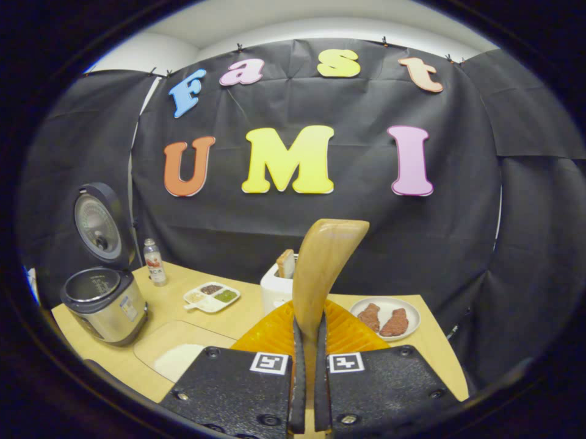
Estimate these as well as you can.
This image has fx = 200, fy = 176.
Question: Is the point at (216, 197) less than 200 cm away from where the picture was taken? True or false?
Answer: True.

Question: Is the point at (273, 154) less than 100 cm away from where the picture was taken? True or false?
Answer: True.

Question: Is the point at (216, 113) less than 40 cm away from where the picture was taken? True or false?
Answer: False.

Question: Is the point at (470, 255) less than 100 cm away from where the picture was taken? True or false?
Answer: True.

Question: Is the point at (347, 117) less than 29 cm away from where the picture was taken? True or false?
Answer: False.

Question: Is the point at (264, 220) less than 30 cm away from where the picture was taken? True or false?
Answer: False.

